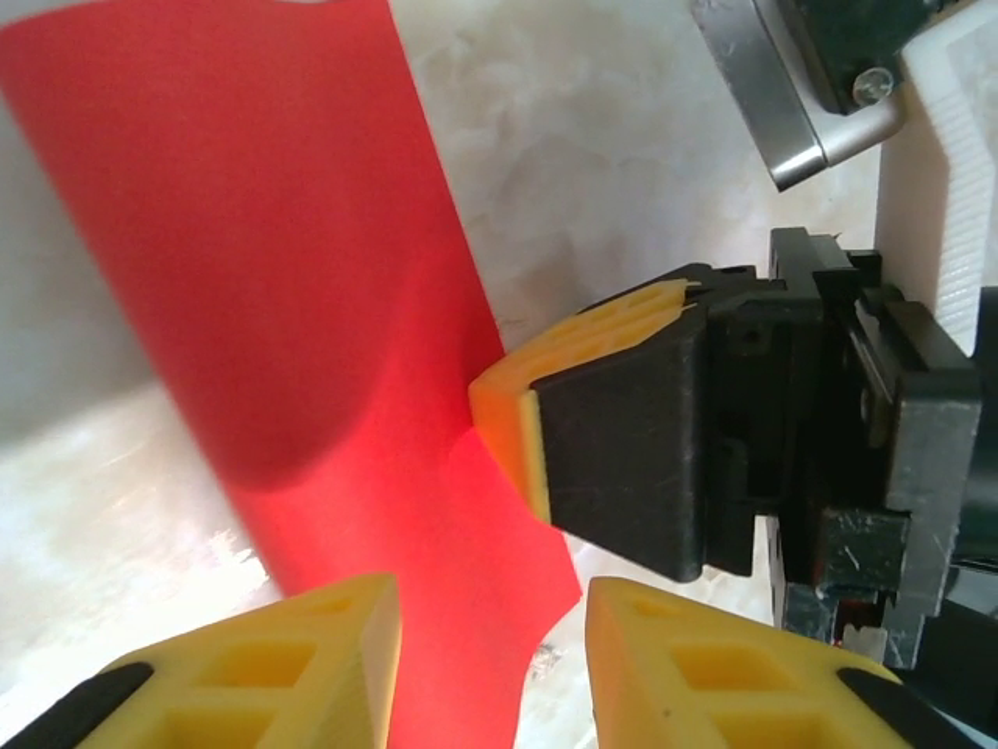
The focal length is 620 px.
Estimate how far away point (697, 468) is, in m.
0.12
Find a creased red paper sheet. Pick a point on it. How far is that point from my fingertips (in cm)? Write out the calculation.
Where the fingertips would meet: at (494, 604), depth ~ 9.4 cm
Creased red paper sheet: at (237, 152), depth ~ 12.2 cm
Forward = object depth - fingertip depth = 12.2 - 9.4 = 2.8 cm
Right of the fingertips ~ -5.1 cm
Down from the fingertips ~ -8.0 cm
Distance = sqrt(forward**2 + right**2 + down**2) = sqrt(2.8**2 + (-5.1)**2 + (-8.0)**2) = 9.9 cm
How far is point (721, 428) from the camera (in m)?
0.12
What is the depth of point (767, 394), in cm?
11.8
